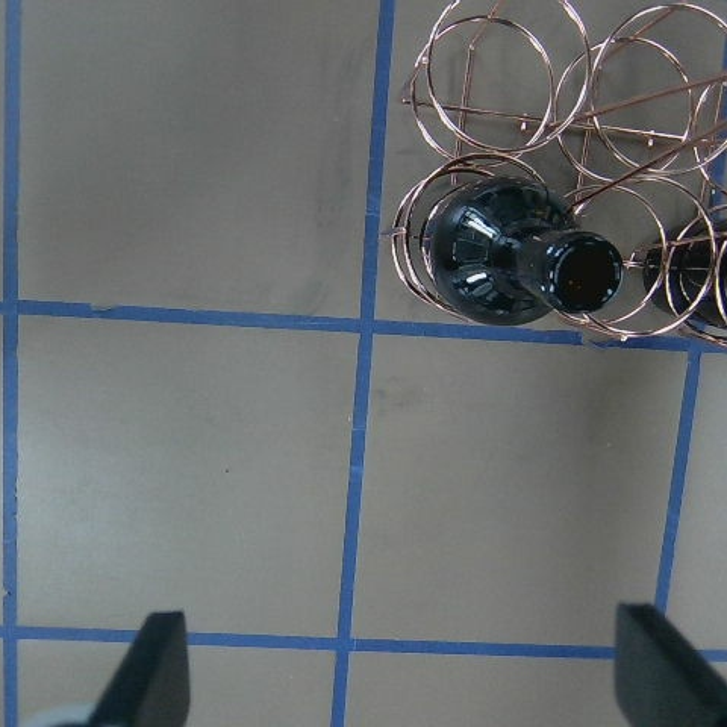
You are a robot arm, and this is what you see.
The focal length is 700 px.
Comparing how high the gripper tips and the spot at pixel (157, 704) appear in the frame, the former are higher.
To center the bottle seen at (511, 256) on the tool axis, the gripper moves 6 cm to the right and 9 cm up.
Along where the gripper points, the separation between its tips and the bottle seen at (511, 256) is 15 cm.
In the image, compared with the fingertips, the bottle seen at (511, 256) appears higher.
